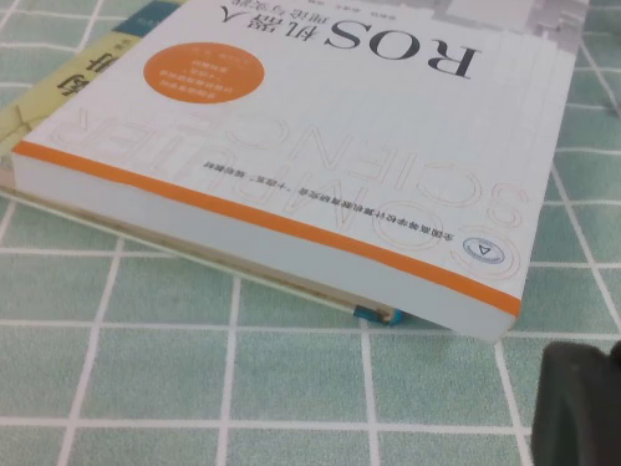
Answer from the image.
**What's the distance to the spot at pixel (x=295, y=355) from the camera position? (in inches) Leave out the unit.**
10.3

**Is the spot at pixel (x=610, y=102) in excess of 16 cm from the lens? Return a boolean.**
True

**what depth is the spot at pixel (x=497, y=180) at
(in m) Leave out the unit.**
0.283

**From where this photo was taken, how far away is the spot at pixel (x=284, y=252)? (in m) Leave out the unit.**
0.259

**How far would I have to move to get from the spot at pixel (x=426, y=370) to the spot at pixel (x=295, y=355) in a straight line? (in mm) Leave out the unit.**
45

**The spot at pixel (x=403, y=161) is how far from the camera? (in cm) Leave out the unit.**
28.8

